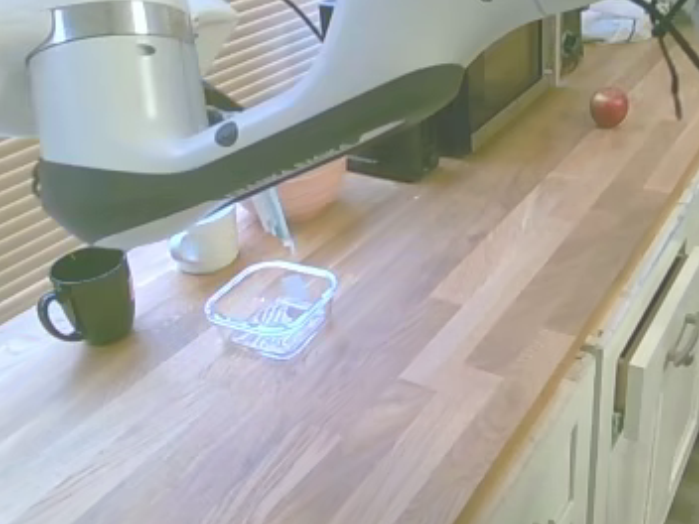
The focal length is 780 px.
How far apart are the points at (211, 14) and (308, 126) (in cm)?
26.2
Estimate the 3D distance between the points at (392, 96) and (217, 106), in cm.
39.9
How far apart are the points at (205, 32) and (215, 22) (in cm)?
1.1
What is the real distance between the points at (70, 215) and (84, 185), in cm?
2.3
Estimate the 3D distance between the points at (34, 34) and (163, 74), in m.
0.071
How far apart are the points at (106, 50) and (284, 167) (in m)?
0.123
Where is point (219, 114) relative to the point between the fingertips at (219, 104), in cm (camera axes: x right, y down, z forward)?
0.3, 1.1, -1.2
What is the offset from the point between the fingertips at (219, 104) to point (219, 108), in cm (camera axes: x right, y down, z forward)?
0.5, 0.6, -2.0
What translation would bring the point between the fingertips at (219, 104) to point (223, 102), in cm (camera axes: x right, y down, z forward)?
0.9, 0.1, -2.2
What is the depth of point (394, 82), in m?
0.381
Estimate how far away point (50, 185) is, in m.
0.452
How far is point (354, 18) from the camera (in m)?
0.373
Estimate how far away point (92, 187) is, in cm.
43.3
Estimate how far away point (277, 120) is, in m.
0.405
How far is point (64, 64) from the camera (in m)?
0.438
